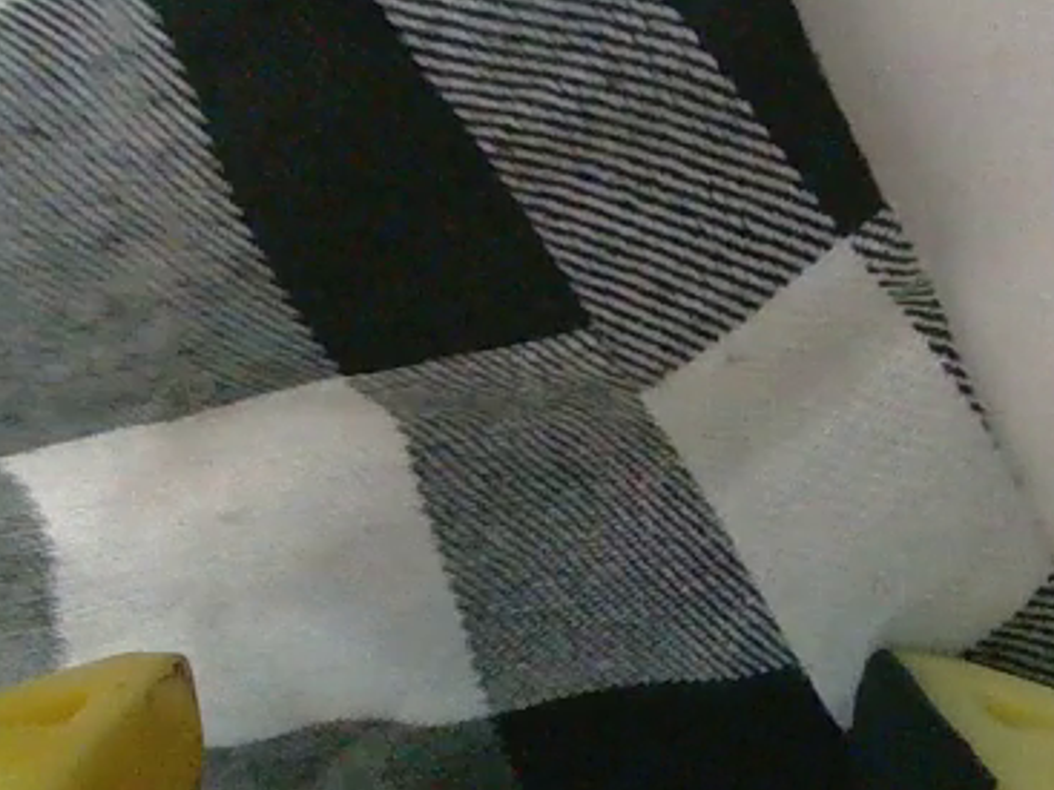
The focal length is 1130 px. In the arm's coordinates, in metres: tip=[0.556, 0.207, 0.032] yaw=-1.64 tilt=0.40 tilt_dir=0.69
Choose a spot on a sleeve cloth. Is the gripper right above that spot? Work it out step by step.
Sleeve cloth: pixel (351, 222)
Going straight down, the gripper lands at: (558, 664)
Error right in the image ≈ -0.017 m
Error up in the image ≈ 0.040 m
Image right, in the arm's axes = (cos(yaw), sin(yaw)) = (cos(-1.64), sin(-1.64)) = (-0.069, -0.998)
Image up, in the arm's axes = (-sin(yaw), cos(yaw)) = (0.998, -0.069)
Move = error right × image right + error up × image up = -0.017 × (-0.069, -0.998) + 0.040 × (0.998, -0.069) = (0.041, 0.014) m
New position = tip + move = (0.556, 0.207) + (0.041, 0.014) = (0.597, 0.221) m
Distance to move = √(0.041² + 0.014²) = 0.043 m
Lined up (within 0.02 m)? 0.043 ≥ 0.02, so no
